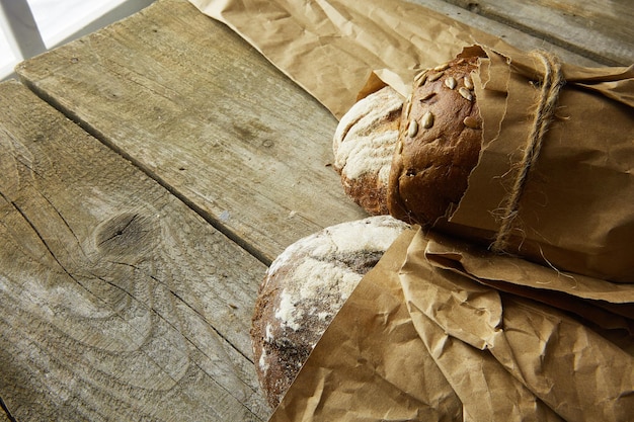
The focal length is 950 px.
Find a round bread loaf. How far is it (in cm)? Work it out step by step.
Position in the image: (312, 294)
Opposite edges: (257, 373), (375, 216)
Size in pixels = √((375 − 257)² + (373 − 216)²) = 196 px
Real size ≈ 12.5 cm
Depth = focal length × real size / size in pixels = 950 × 12.5 / 196 = 60.6 cm
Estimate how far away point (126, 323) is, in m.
0.656
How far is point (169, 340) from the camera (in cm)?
64.7
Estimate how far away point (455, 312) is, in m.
0.544
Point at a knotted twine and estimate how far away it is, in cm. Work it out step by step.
Position in the image: (533, 145)
Opposite edges: (498, 252), (555, 58)
Size in pixels = √((555 − 498)² + (252 − 58)²) = 202 px
Real size ≈ 11.5 cm
Depth = focal length × real size / size in pixels = 950 × 11.5 / 202 = 54.1 cm
